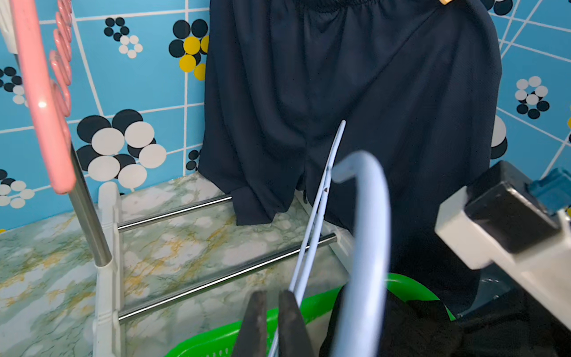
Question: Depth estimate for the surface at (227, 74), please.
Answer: 49 cm.

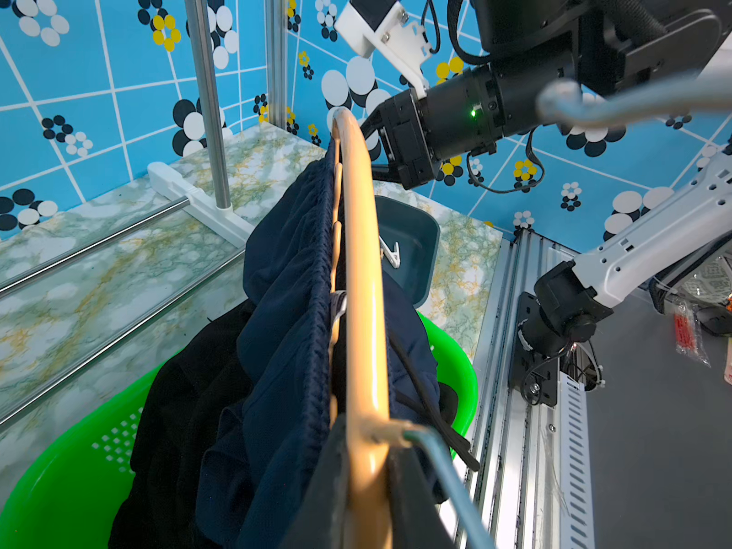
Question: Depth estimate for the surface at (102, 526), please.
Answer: 28 cm.

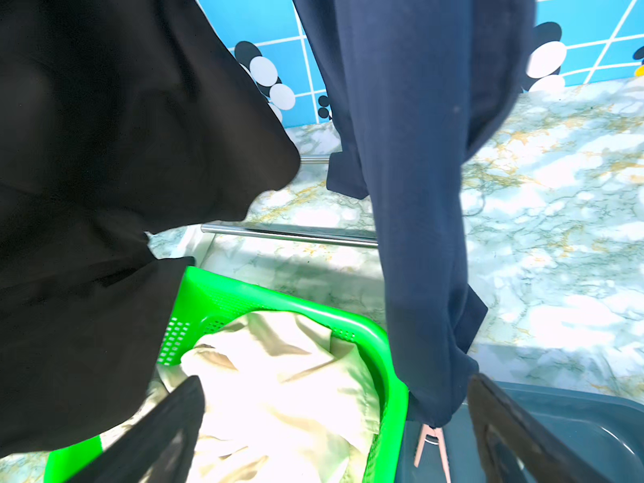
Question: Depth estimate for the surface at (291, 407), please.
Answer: 27 cm.

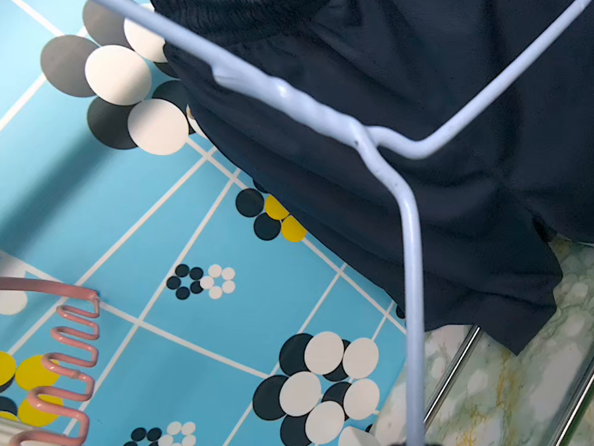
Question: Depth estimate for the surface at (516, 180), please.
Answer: 33 cm.

